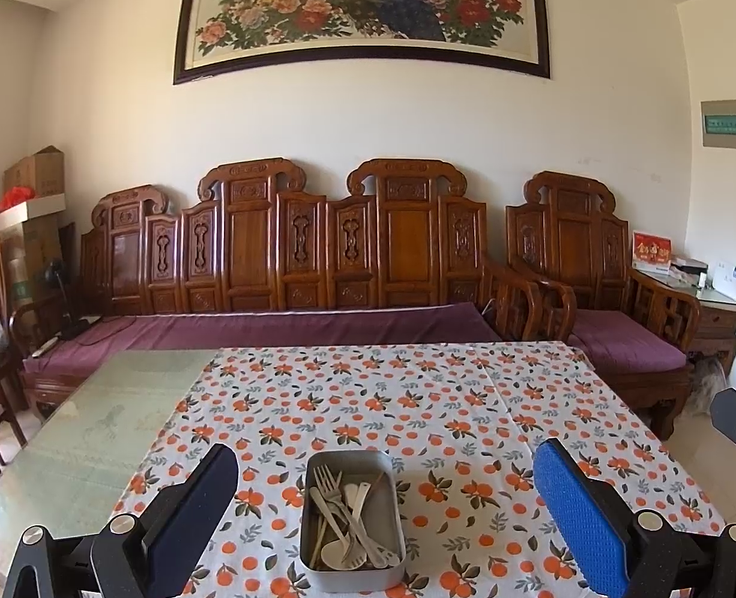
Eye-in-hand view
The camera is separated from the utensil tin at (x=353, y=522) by 0.42m.
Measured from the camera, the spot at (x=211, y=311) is 1.63m away.
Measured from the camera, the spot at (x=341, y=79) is 1.48m away.
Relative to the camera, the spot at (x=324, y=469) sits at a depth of 0.50m.
